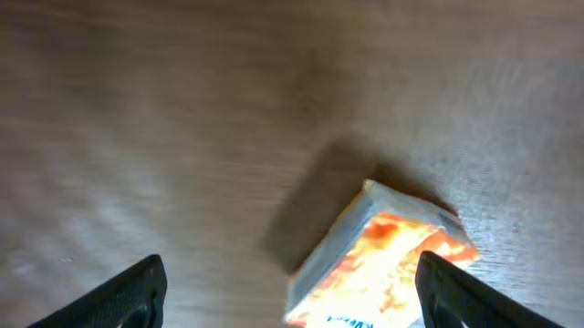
depth to the spot at 114,273: 175 mm
the spot at 565,76 distance from lens: 111 mm
depth reading for the spot at 275,284: 166 mm
distance between the spot at 242,161 and the spot at 340,107: 51 mm
the spot at 340,107 depth: 123 mm
the spot at 242,161 camera depth: 138 mm
the spot at 40,99 depth: 135 mm
